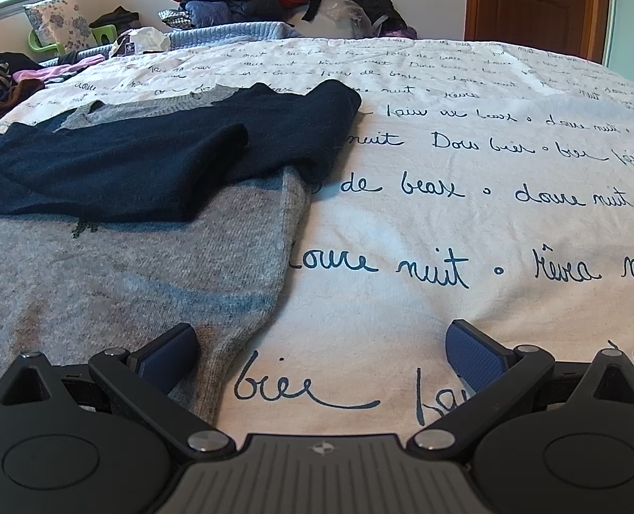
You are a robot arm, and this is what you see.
How far is the spot at (285, 138) from where the picture was taken?
[1] 7.0 centimeters
[2] 43.0 centimeters
[3] 23.5 centimeters
[4] 12.9 centimeters
[3]

How far is the spot at (498, 158) from where the picture was taken?
[1] 24.2 centimeters
[2] 40.8 centimeters
[1]

How far is the spot at (417, 0) from where the picture was taken?
[1] 119.6 centimeters
[2] 193.4 centimeters
[2]

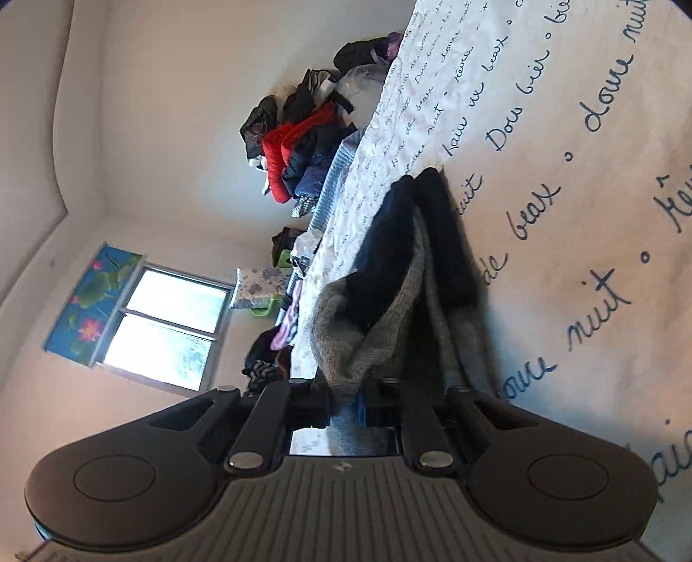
How far is the spot at (267, 196) from where the picture was taken?
[1] 1301.1 centimeters
[2] 278.8 centimeters
[3] 602.2 centimeters
[2]

How far is the spot at (122, 358) from where the picture was taken?
[1] 206.0 centimeters
[2] 443.0 centimeters
[1]

How far is the spot at (472, 367) from where the picture was taken?
[1] 9.4 centimeters
[2] 15.3 centimeters
[2]

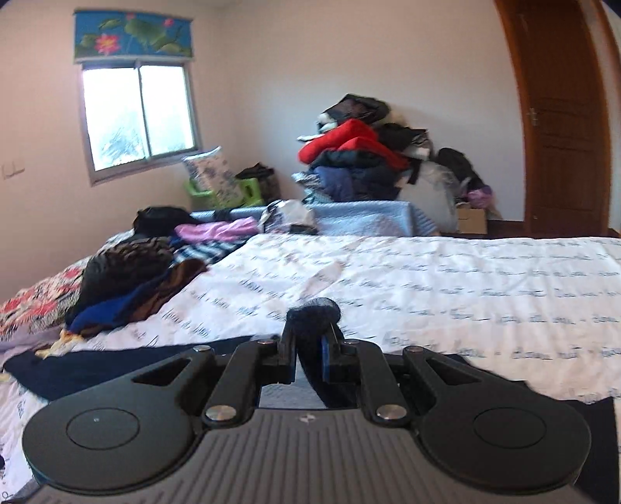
How far is the spot at (376, 278) from where the picture was taken?
[1] 80.2 centimeters
[2] 46.4 centimeters
[2]

How far is the spot at (378, 143) from where the picture was taken?
[1] 371.6 centimeters
[2] 108.4 centimeters
[3] 246.4 centimeters
[4] 163.4 centimeters
[4]

How far is the spot at (202, 250) from where the picture was taken?
[1] 78.2 centimeters
[2] 157.9 centimeters
[1]

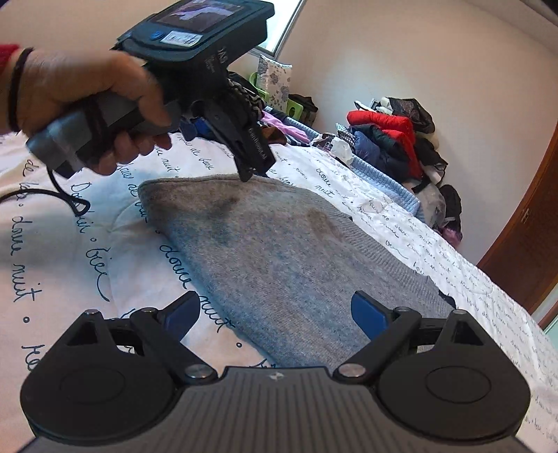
How far is the spot at (343, 59) from where the picture was taken?
[1] 486.4 centimeters
[2] 1023.1 centimeters
[3] 231.3 centimeters
[3]

How far is the spot at (129, 339) from where the picture was taken?
[1] 7.7 centimeters
[2] 3.7 centimeters
[1]

How far is the spot at (226, 238) from where the picture was taken?
[1] 16.4 centimeters
[2] 34.5 centimeters
[3] 23.8 centimeters
[4] 11.3 centimeters
[3]

